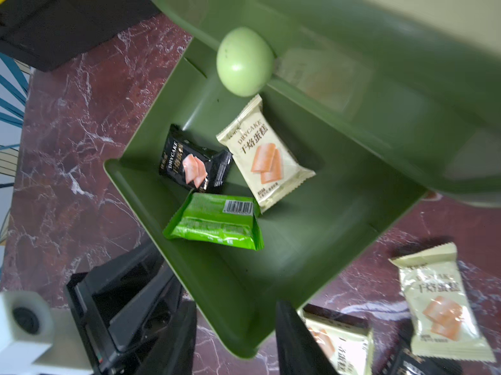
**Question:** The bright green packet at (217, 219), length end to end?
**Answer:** 70 mm

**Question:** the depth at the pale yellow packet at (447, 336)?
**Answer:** 190 mm

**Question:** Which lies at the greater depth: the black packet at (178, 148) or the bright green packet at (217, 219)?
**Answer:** the black packet

